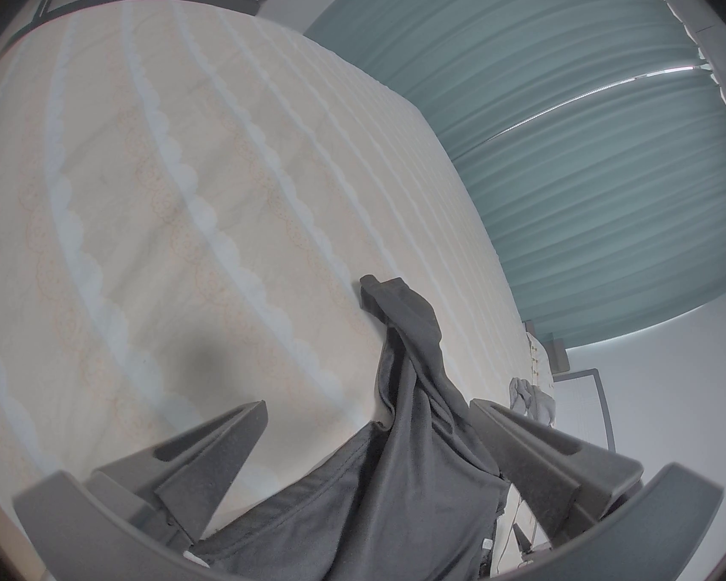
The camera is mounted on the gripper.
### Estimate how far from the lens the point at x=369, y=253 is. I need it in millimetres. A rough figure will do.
227 mm

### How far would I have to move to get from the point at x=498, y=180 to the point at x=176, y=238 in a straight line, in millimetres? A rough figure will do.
1589 mm

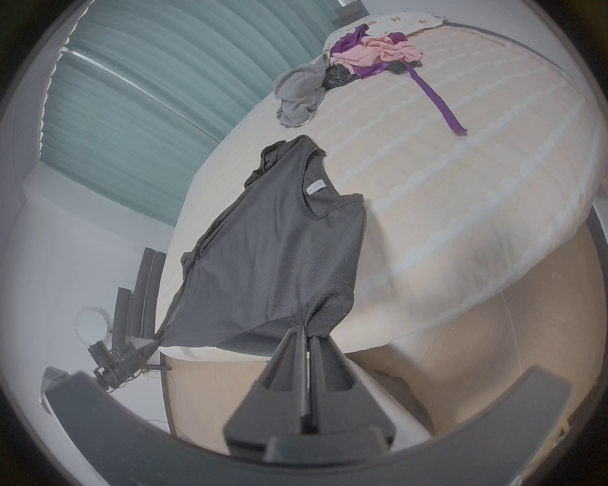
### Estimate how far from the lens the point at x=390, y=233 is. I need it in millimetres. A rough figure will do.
174 mm

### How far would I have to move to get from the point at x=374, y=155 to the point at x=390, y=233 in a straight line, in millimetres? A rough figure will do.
132 mm

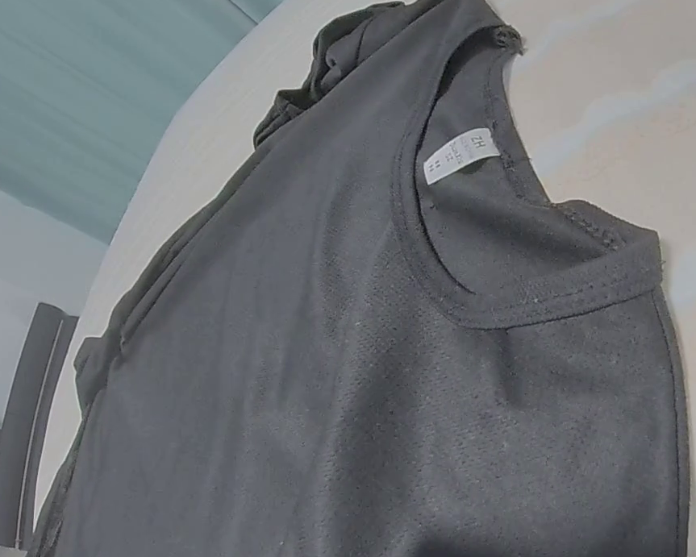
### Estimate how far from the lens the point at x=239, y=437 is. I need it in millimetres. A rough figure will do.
210 mm

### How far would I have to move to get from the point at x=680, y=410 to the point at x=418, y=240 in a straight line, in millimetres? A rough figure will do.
116 mm

